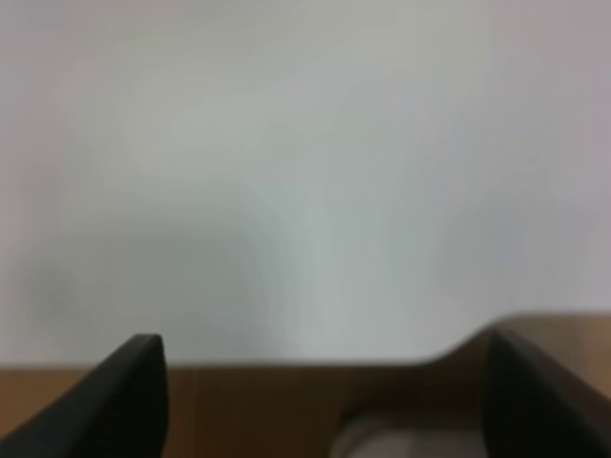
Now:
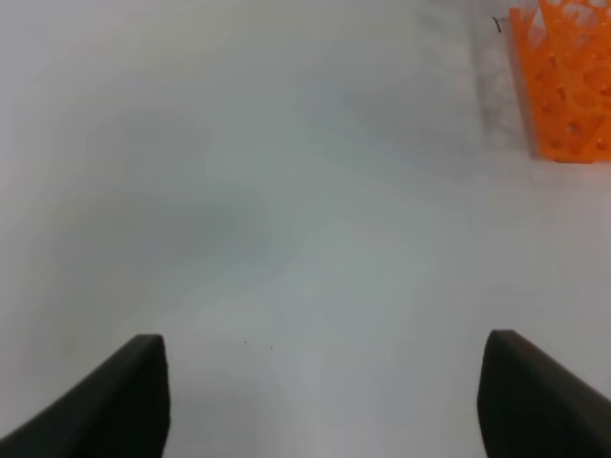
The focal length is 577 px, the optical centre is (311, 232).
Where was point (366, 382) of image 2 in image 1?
[377, 232]
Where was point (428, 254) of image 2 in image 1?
[464, 75]
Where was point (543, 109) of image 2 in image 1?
out of view
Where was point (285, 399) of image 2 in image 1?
[287, 250]
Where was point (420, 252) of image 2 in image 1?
[455, 72]
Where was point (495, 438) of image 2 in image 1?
on the gripper
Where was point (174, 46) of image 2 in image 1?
out of view
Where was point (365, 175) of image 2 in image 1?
out of view
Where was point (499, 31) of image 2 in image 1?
out of view
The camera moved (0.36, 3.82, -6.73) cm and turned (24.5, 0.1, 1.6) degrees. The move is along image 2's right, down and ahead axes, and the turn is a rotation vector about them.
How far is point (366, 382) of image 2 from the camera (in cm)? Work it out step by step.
Same point in image 1: (377, 232)
Lens distortion: small
Without the rotation = (377, 232) rotated by (-24.5, -0.1, -1.6) degrees = (386, 493)
Parallax in y = 493 - 382 = 111 px
Pixels from centre = 493 - 232 = 261 px
Depth = (focal length * move down - pixels from centre * move ahead) / parallax = (577 * 3.82 - 261 * (-6.73)) / 111 = (2204.14 - (-1756.53)) / 111 = 3960.67 / 111 = 35.7 cm
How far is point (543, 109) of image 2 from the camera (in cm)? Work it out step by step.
Same point in image 1: out of view, so can't triangulate
Estimated depth ~ 45.0 cm
